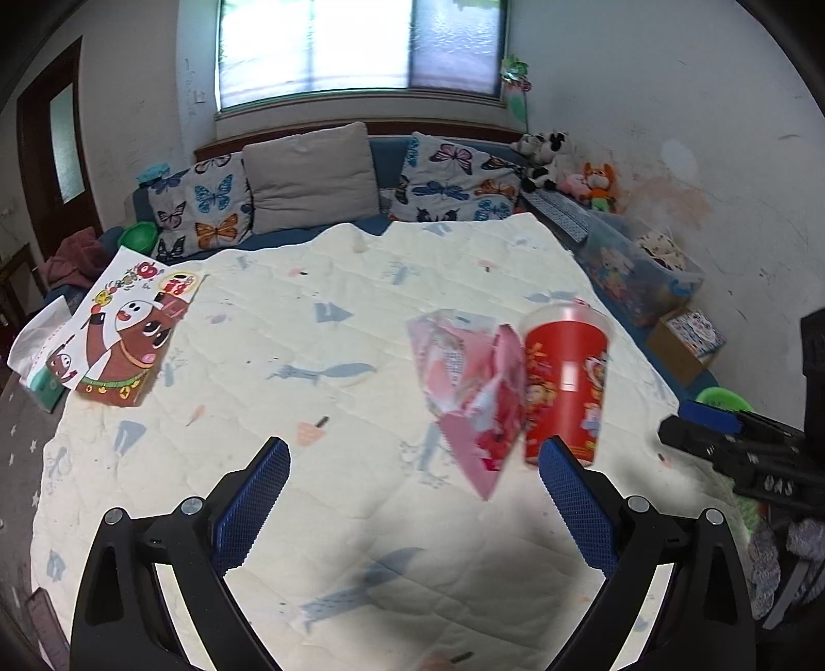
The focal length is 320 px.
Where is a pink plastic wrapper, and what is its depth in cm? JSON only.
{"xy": [468, 360], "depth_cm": 25.3}
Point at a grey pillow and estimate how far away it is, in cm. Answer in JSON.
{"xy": [316, 178], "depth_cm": 122.0}
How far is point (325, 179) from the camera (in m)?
1.23
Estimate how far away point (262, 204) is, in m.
1.25
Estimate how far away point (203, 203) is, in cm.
112.4
